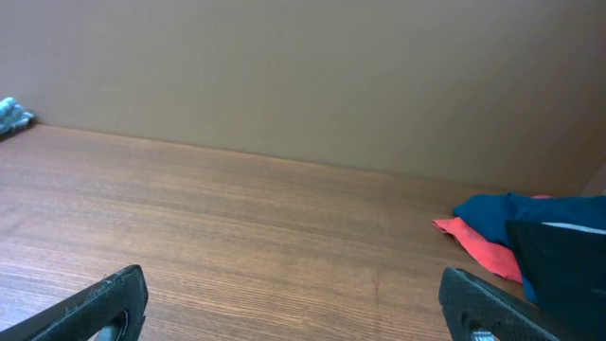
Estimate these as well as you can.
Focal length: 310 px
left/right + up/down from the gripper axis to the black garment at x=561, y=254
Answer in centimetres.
Right: 29.6 centimetres and down: 16.1 centimetres
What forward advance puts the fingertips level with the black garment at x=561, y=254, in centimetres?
20.6 centimetres
